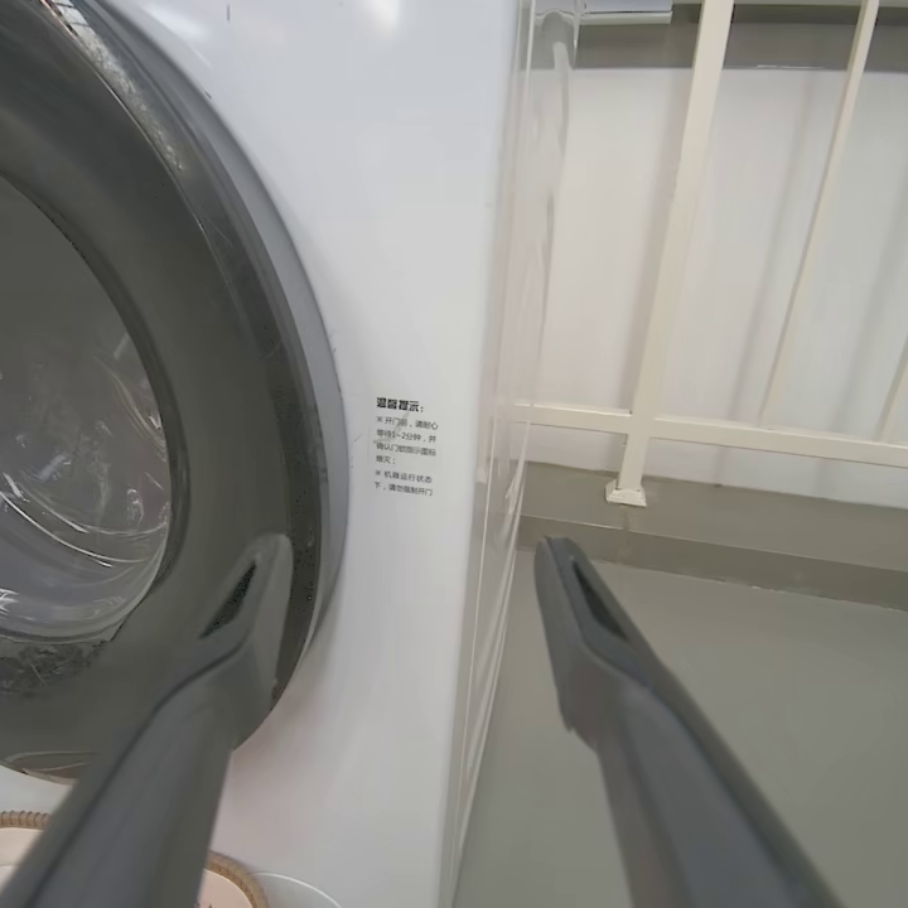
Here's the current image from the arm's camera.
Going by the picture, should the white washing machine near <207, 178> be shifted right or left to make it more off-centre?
Left
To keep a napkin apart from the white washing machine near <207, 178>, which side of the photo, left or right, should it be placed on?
Right
